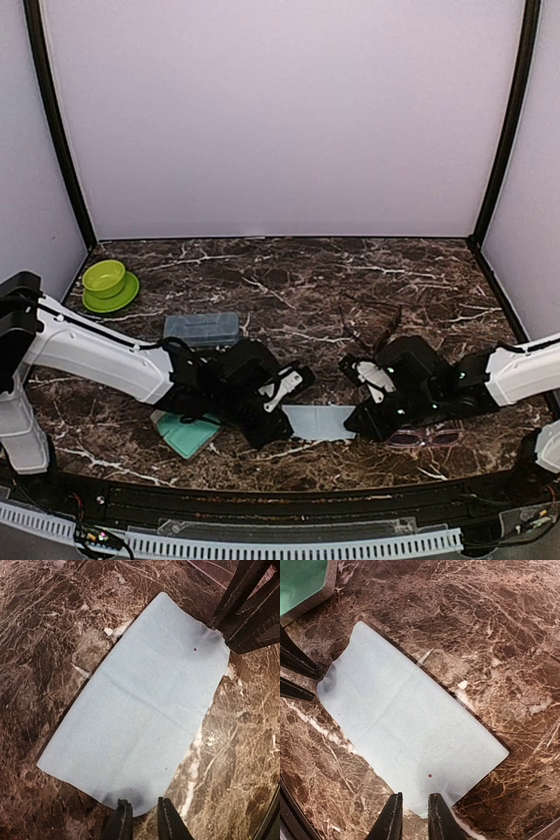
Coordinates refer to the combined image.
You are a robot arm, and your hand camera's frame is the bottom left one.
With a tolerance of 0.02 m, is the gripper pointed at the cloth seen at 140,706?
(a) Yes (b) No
b
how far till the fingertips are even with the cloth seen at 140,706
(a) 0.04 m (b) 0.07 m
a
